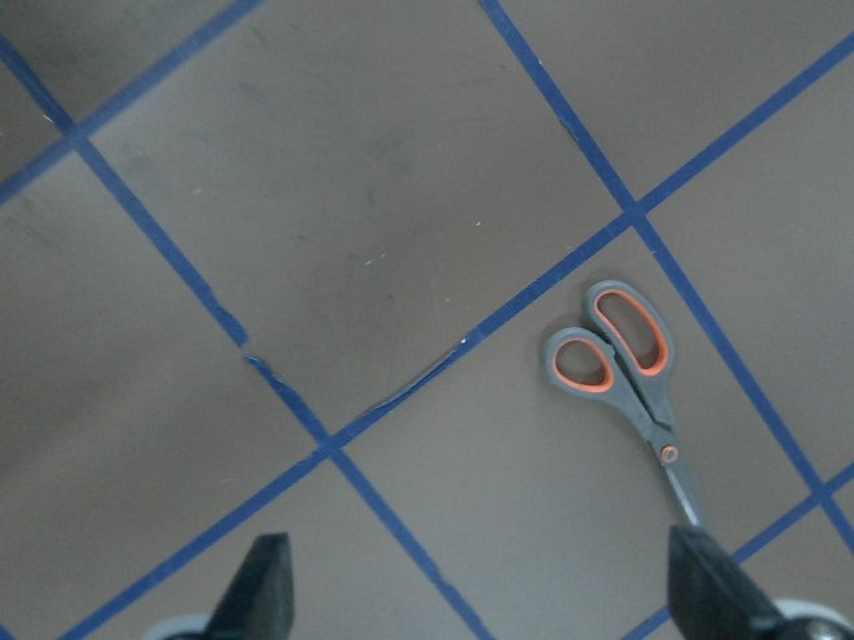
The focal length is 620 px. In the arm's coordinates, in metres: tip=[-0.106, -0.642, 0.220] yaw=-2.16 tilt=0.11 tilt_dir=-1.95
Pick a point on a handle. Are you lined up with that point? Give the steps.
Handle: pixel (650, 379)
Where the gripper would land: (413, 384)
Offset right in the image: about 0.150 m
Offset up in the image: about -0.002 m
Image right, in the arm's axes = (cos(yaw), sin(yaw)) = (cos(-2.16), sin(-2.16)) = (-0.556, -0.831)
Image up, in the arm's axes = (-sin(yaw), cos(yaw)) = (0.831, -0.556)
Move = offset right * image right + offset up * image up = 0.150 * (-0.556, -0.831) + (-0.002) * (0.831, -0.556) = (-0.085, -0.124) m
Target = tip + move = (-0.106, -0.642) + (-0.085, -0.124) = (-0.191, -0.766) m
Length of the move = sqrt((-0.085)^2 + (-0.124)^2) = 0.150 m
Lined up (within 0.02 m)? 0.150 >= 0.02, so no
